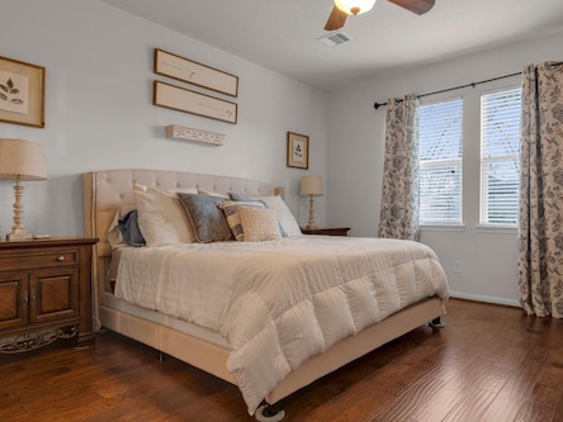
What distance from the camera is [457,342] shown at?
2608 mm

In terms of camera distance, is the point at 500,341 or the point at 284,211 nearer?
the point at 500,341

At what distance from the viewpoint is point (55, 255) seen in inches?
103

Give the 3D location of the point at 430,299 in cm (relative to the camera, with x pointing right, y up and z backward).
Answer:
(118, -70, -286)

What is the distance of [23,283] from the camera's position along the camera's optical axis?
8.20 feet

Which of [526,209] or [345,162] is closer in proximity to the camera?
[526,209]

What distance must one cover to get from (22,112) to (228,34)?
1828 millimetres

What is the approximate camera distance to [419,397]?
1.86 metres

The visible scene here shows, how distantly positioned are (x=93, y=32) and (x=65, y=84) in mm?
508

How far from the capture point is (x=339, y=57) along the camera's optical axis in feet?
13.3

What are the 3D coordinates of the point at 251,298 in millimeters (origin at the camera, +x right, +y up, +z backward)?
(-129, -404, -1777)

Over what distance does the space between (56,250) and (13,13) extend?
171 cm

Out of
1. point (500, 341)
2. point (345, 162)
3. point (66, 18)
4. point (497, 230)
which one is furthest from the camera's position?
point (345, 162)

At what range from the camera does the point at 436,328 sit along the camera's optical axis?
9.57 feet

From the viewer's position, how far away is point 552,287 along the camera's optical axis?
123 inches

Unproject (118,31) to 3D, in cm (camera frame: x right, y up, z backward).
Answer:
(-135, 152, -331)

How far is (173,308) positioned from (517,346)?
91.1 inches

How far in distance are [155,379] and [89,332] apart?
84cm

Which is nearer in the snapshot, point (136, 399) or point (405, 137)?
point (136, 399)

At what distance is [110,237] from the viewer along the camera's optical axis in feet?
10.3

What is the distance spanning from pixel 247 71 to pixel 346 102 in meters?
1.48

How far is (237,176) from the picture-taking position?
420cm

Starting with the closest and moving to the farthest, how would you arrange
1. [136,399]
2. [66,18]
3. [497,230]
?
1. [136,399]
2. [66,18]
3. [497,230]
